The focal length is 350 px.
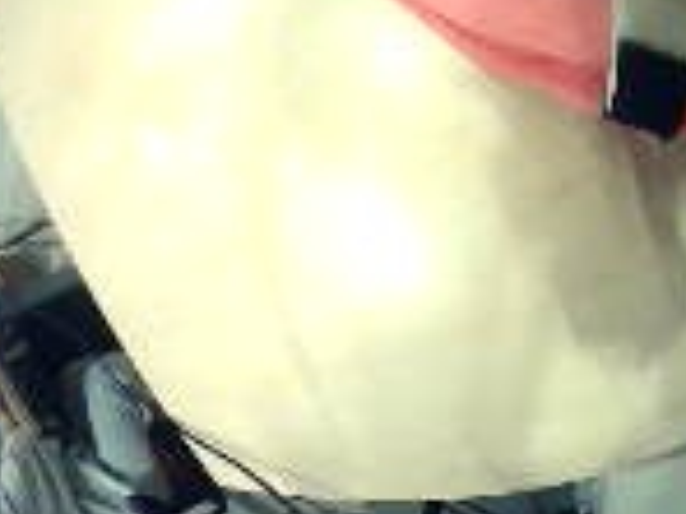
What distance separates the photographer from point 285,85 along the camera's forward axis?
171 millimetres

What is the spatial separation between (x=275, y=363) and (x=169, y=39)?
0.776ft

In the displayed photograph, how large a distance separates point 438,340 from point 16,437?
3.752 feet

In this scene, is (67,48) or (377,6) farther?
(67,48)

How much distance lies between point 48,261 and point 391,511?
236.2cm

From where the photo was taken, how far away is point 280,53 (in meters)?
0.165

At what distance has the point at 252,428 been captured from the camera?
0.286m

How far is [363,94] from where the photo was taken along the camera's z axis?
0.162m

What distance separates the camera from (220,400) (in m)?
0.289

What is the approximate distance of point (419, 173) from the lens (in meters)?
0.169

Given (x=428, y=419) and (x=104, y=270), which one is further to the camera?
(x=104, y=270)

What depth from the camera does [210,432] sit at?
0.317m

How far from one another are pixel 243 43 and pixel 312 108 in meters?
0.056

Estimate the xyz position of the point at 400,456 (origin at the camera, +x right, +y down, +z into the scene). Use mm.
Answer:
(48, 143, 237)

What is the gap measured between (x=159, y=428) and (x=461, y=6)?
1.362m

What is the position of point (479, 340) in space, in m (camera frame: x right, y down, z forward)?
(0.076, 0.044, 0.188)

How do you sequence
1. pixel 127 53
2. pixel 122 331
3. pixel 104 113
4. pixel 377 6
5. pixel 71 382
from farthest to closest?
pixel 71 382, pixel 122 331, pixel 104 113, pixel 127 53, pixel 377 6

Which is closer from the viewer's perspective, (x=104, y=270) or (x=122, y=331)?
(x=104, y=270)

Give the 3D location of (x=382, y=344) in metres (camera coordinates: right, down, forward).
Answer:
(0.025, 0.052, 0.210)

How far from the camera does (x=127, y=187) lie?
9.24 inches

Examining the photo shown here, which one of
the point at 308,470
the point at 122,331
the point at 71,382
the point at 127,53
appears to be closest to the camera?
the point at 127,53

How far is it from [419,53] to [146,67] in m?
0.175

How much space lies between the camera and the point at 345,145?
0.174 meters
